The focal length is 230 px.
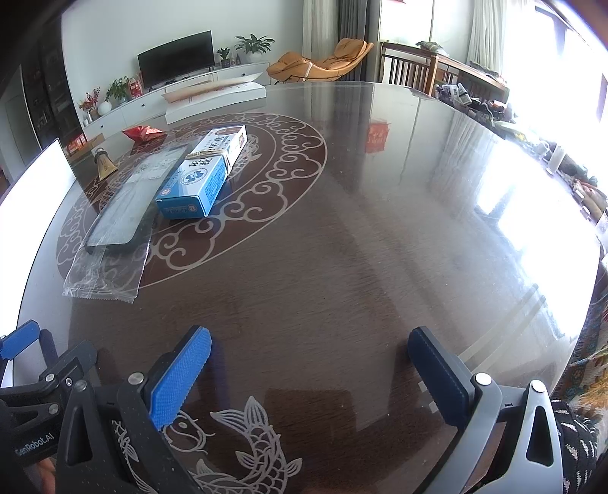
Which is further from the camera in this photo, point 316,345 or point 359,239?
point 359,239

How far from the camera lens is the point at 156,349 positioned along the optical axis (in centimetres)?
10.6

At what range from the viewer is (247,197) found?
0.180 meters

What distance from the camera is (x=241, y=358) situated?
107mm

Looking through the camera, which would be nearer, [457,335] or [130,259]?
[457,335]

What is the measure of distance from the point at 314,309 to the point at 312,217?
70 mm

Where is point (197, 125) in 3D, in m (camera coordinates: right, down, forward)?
(-0.181, -0.222, 0.305)

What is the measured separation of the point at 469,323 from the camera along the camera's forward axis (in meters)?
0.114

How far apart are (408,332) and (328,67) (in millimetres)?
2181

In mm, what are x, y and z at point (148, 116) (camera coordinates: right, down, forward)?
(-1831, -1657, 1830)

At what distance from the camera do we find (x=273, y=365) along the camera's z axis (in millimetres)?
105

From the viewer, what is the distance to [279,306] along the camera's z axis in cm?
12.5

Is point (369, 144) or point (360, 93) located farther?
point (360, 93)

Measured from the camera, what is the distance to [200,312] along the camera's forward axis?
4.78 inches

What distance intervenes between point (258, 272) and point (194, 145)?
19.3cm

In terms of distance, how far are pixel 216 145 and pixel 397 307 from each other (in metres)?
0.210

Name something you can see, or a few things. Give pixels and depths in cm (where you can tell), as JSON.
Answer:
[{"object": "dark cap", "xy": [100, 155]}, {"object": "dark glass-topped table", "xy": [380, 228]}, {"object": "clear plastic bag", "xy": [125, 209]}, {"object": "red wrapper", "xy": [143, 133], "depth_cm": 26.9}]

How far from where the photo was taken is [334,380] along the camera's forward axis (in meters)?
0.101
